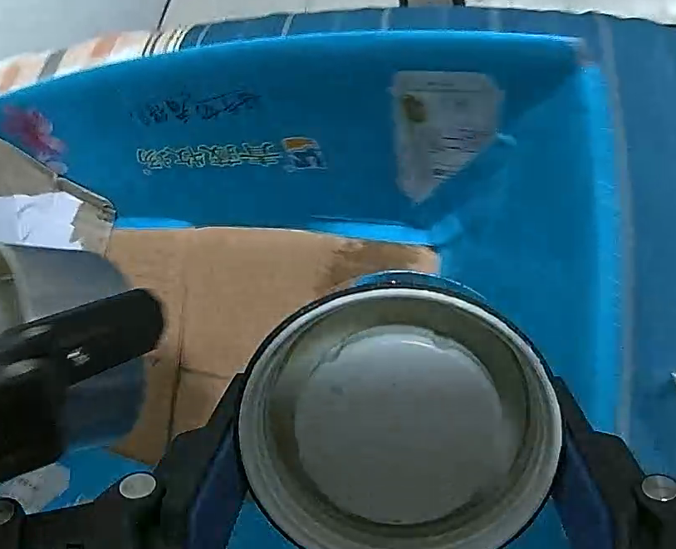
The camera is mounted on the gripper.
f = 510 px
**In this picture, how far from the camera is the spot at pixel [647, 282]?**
21.7 centimeters

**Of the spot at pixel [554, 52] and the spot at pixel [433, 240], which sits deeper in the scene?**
The spot at pixel [433, 240]

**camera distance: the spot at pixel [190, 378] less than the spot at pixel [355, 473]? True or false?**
False

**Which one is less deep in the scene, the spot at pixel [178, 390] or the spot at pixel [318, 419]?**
The spot at pixel [318, 419]

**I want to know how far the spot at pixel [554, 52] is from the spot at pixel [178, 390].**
25.3 centimeters

